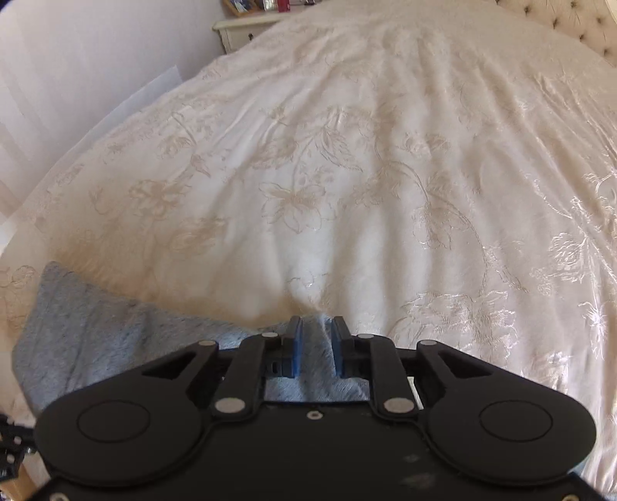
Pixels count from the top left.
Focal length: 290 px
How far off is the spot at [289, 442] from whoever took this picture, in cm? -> Roughly 4.7 cm.
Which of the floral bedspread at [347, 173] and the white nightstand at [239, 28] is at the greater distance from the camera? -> I think the white nightstand.
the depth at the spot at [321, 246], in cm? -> Close to 23.9 cm.
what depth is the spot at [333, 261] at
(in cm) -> Roughly 23.1 cm from the viewpoint.
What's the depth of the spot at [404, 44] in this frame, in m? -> 0.487 m.
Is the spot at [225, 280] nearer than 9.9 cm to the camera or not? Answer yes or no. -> No
